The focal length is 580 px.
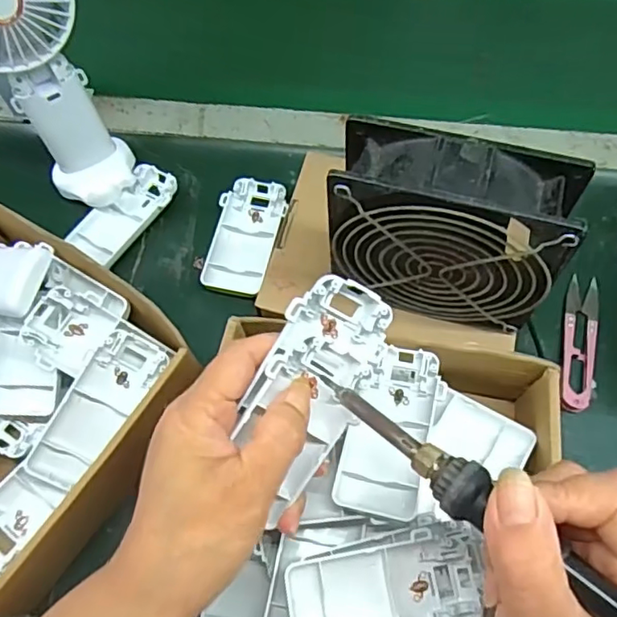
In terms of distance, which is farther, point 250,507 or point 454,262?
point 454,262

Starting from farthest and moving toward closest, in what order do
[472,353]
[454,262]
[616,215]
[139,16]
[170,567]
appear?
[139,16], [616,215], [472,353], [454,262], [170,567]

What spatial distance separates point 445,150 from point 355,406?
0.126 meters

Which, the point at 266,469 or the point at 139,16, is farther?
the point at 139,16

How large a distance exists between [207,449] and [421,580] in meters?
0.141

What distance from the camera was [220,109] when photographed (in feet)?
1.623

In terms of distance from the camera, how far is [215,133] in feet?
1.593

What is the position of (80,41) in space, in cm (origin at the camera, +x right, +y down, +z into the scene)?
(-28.7, -33.5, 72.5)

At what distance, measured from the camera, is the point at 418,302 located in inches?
13.83

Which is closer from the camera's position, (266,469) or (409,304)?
(266,469)

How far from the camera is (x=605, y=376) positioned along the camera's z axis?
1.314ft

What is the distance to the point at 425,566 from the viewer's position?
30.5 centimetres

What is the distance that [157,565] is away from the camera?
0.778ft

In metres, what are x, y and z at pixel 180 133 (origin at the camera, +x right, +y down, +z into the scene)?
(-0.107, -0.146, 0.482)

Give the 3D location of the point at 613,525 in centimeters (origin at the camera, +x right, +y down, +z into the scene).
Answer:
(10.6, 7.6, 20.3)

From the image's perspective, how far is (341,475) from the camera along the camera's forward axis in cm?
31.5

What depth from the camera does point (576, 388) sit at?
0.389m

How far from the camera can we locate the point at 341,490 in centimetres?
31.1

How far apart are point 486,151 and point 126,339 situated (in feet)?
0.760

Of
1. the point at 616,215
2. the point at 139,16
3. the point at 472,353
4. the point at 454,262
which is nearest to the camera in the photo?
the point at 454,262

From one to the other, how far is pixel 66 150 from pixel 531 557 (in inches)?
15.87

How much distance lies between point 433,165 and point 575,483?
14.7 cm

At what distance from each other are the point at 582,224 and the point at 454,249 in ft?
0.199
